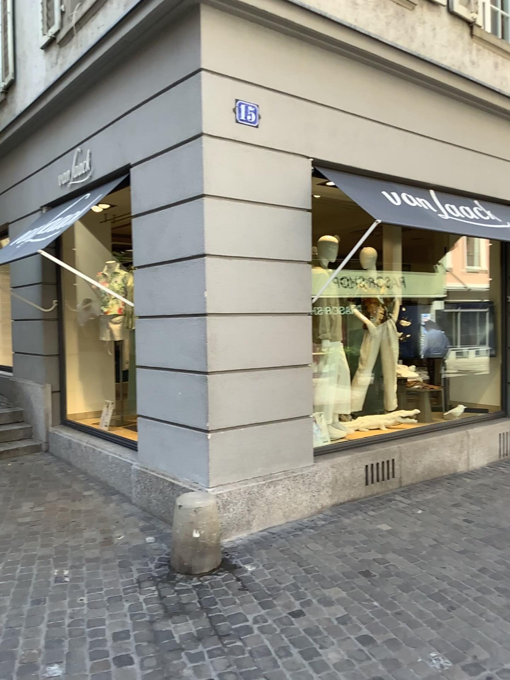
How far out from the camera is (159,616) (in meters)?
3.01

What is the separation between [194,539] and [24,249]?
2.72 meters

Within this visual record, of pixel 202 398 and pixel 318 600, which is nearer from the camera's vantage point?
pixel 318 600

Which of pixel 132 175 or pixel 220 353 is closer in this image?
pixel 220 353

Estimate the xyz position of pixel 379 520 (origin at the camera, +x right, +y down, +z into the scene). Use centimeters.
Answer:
(94, 139, 430)

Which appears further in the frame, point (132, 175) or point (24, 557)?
point (132, 175)

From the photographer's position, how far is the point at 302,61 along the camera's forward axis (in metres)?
4.36

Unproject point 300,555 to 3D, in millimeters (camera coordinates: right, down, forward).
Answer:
(288, 1418, 3699)

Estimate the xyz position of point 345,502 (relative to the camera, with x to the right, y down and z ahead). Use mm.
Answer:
(739, 1358, 4688)

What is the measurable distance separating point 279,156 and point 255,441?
6.98 ft

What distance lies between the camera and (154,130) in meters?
4.30

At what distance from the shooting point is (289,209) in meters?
4.32

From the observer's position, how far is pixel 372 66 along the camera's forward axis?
4.76 m

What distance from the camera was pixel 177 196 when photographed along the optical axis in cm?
405

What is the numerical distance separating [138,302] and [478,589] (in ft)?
10.3

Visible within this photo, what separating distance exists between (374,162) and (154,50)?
194 cm

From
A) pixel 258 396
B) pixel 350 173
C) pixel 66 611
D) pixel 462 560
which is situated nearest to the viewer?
pixel 66 611

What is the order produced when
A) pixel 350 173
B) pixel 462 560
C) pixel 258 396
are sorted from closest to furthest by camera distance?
pixel 462 560, pixel 258 396, pixel 350 173

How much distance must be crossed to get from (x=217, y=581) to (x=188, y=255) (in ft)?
6.98

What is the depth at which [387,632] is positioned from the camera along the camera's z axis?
2.86 metres

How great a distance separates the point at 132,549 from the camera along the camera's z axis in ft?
12.4

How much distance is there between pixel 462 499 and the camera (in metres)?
4.83

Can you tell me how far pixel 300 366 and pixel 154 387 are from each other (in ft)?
3.80
